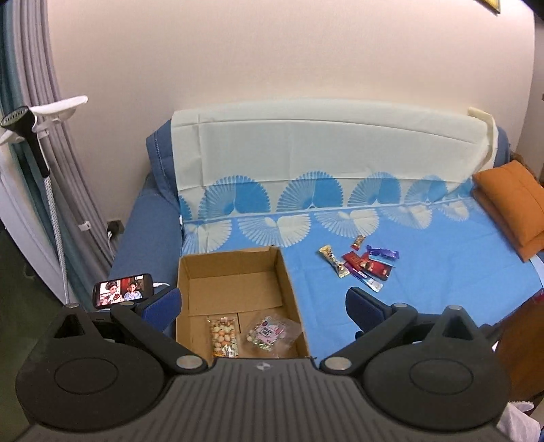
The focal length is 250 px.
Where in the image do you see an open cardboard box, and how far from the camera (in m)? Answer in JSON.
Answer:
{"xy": [287, 282], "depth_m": 0.631}

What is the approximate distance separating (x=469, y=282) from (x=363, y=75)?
0.892 m

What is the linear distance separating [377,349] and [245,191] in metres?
0.854

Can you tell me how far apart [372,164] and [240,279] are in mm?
664

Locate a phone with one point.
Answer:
[124,294]

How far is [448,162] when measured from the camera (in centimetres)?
94.6

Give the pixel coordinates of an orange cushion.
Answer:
(510, 201)

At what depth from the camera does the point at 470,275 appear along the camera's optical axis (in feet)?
2.332

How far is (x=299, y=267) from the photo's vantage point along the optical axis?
2.627 feet

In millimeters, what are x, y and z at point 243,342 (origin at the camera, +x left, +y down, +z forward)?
(56, 288, 587)

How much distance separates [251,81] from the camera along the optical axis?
811mm

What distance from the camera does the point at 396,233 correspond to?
89.7cm

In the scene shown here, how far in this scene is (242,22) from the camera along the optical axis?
2.162 feet

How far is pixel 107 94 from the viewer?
73.5 centimetres

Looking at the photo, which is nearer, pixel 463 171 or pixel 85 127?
pixel 85 127

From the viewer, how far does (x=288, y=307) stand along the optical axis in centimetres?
63.1

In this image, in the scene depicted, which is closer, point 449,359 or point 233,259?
point 449,359

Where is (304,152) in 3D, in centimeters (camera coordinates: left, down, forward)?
(-13.6, -26.2, 85.6)

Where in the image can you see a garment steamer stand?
(41, 163)

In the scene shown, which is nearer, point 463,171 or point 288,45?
point 288,45

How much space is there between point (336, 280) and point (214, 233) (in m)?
0.461
